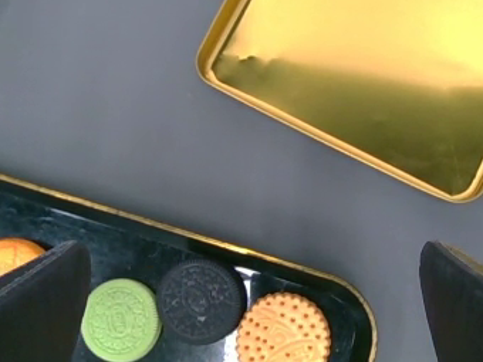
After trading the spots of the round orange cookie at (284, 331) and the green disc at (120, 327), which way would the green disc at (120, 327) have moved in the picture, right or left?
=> Right
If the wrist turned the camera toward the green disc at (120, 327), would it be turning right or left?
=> Left
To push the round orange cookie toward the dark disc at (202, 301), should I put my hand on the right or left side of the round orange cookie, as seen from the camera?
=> Right
